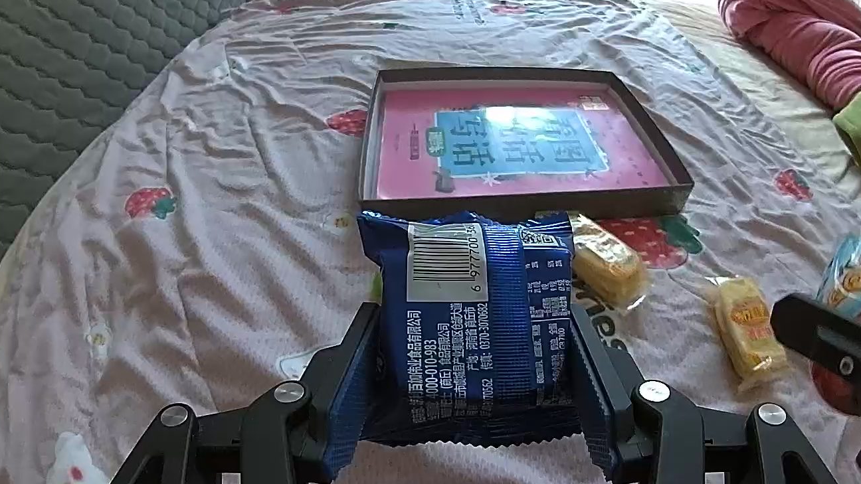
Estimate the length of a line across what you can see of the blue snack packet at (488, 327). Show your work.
Real size ≈ 5.1 cm
Edge pixels: (380, 329), (570, 326)
Size in pixels = √((570 - 380)² + (329 - 326)²) = 190 px
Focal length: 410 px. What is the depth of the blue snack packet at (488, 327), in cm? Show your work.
Depth = focal length × real size / size in pixels = 410 × 5.1 / 190 = 11.0 cm
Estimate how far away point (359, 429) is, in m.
0.083
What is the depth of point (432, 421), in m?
0.096
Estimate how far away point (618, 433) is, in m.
0.068
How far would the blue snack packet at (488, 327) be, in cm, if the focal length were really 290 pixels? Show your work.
Depth = focal length × real size / size in pixels = 290 × 5.1 / 190 = 7.8 cm
